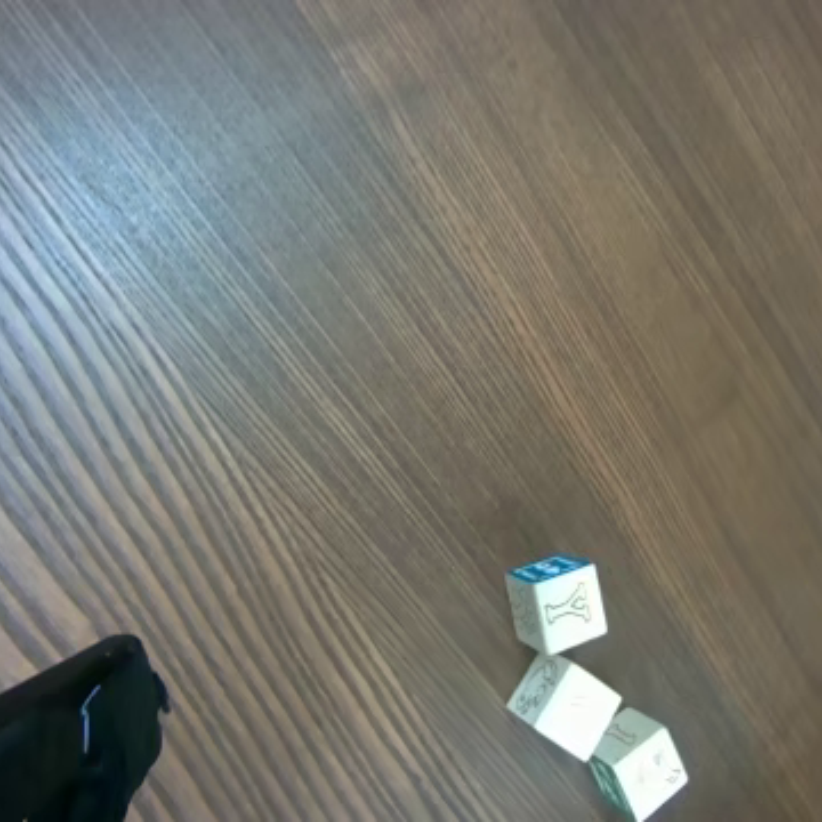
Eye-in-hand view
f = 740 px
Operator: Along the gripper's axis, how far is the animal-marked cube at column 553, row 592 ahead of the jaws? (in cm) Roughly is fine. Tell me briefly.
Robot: Still 17 centimetres.
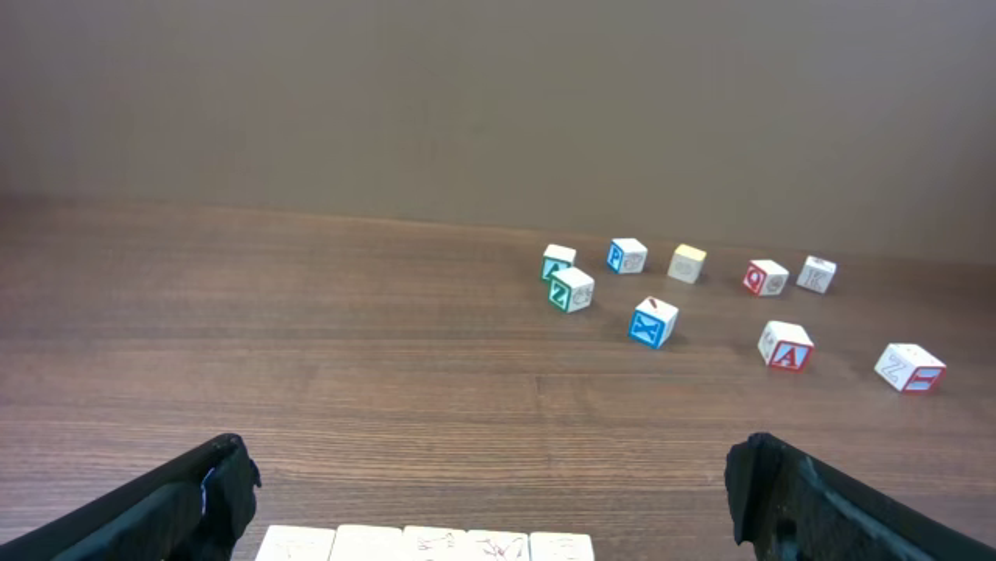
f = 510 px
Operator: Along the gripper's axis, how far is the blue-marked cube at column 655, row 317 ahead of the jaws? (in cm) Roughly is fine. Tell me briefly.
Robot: Still 30 centimetres.
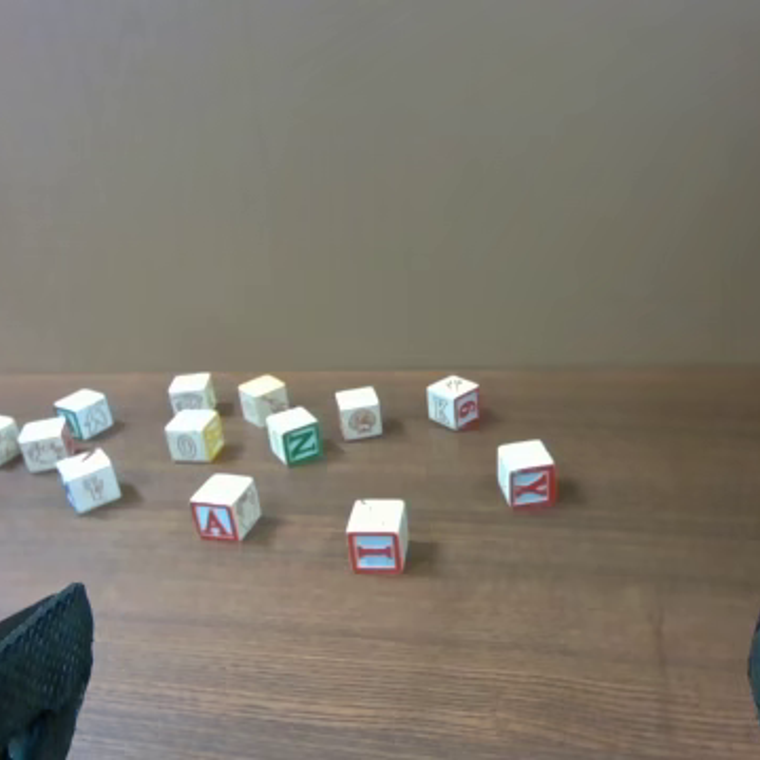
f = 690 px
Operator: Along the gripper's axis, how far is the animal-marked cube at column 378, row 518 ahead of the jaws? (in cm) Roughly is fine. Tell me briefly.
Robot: Still 25 centimetres.
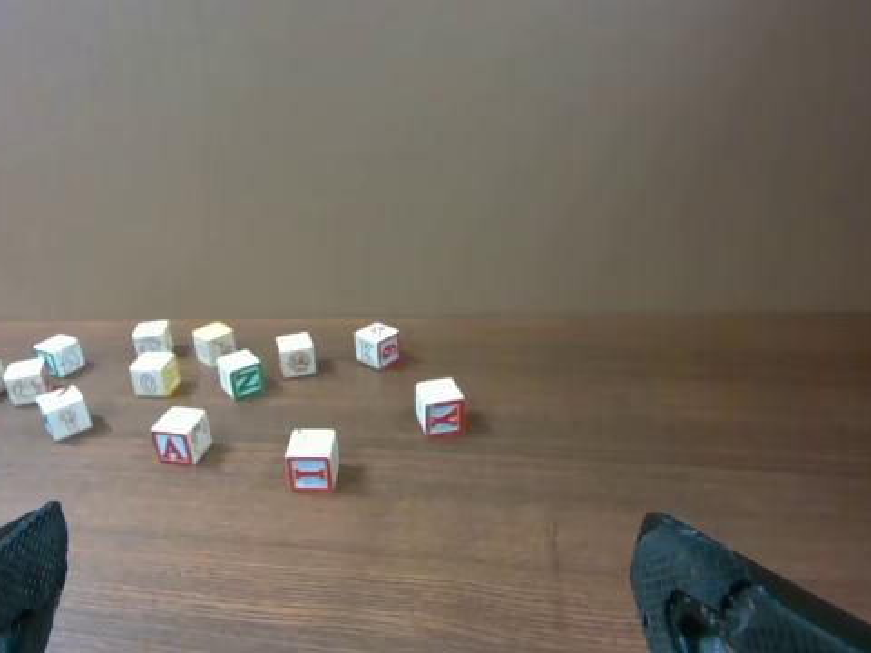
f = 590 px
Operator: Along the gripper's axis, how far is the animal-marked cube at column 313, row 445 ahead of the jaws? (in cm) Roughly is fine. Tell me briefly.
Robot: Still 25 centimetres.
